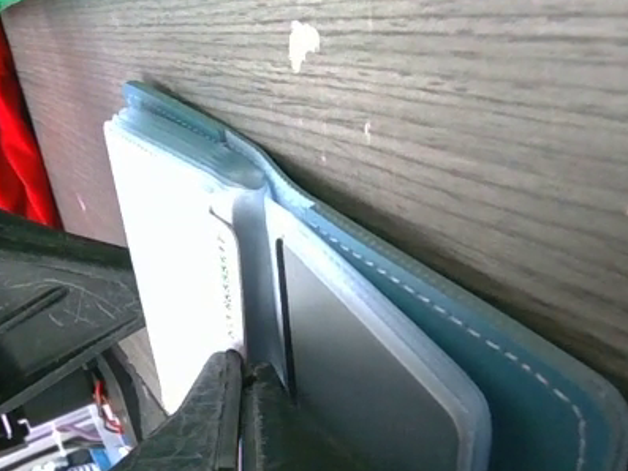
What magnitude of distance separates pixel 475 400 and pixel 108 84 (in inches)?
7.12

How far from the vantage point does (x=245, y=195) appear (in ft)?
0.422

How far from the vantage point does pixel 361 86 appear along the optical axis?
9.9 cm

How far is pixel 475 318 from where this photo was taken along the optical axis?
0.086 meters

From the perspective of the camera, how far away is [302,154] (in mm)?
121

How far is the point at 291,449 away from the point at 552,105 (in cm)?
5.3

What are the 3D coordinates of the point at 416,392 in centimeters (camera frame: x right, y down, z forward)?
(1.4, 2.2, 9.6)

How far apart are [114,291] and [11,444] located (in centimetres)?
29.8

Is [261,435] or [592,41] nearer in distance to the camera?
[592,41]

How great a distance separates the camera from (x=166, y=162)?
5.82 inches

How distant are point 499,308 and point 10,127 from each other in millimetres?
403

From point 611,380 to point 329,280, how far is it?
4.7 cm

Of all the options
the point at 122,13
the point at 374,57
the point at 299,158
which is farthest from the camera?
the point at 122,13

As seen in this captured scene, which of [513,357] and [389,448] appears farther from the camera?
[389,448]

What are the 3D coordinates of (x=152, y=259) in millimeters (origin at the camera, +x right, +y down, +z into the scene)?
(-42, 6, 174)

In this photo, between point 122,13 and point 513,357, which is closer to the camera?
point 513,357

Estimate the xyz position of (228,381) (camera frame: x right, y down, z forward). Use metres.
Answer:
(-0.016, 0.027, 0.123)

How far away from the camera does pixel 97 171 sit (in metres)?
0.292

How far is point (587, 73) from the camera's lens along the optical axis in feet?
0.219

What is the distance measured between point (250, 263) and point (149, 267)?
0.055m

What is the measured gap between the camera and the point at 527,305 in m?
0.083

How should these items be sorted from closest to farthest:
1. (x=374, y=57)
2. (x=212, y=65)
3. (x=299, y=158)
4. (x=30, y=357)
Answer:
(x=374, y=57) → (x=299, y=158) → (x=212, y=65) → (x=30, y=357)

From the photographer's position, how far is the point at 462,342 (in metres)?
0.089
